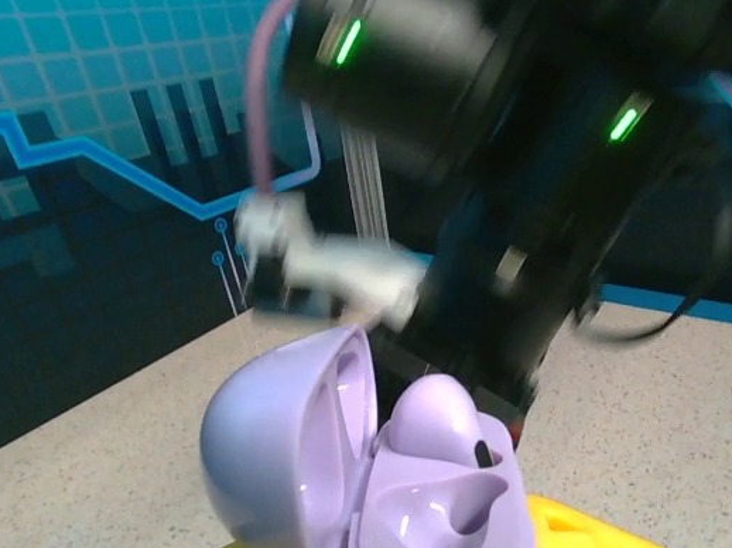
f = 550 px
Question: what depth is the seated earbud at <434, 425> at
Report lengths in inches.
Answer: 3 in

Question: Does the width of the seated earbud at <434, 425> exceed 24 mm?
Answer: no

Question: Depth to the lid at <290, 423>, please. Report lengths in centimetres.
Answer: 6 cm

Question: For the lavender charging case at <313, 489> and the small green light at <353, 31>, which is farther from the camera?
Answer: the small green light

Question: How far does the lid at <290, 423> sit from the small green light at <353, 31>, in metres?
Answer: 0.13 m

